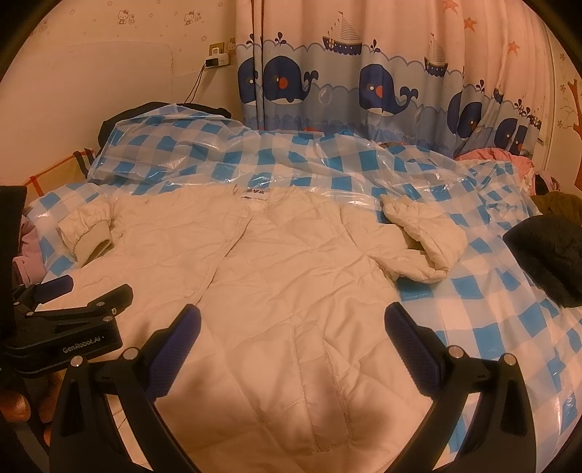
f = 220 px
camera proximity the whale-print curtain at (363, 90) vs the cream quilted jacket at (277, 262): cream quilted jacket
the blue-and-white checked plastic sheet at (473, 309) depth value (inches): 10
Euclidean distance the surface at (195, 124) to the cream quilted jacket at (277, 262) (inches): 23
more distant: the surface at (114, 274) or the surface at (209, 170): surface at (209, 170)
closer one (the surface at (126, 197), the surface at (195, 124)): surface at (126, 197)
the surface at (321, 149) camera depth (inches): 25
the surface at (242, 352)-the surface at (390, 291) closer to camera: surface at (242, 352)
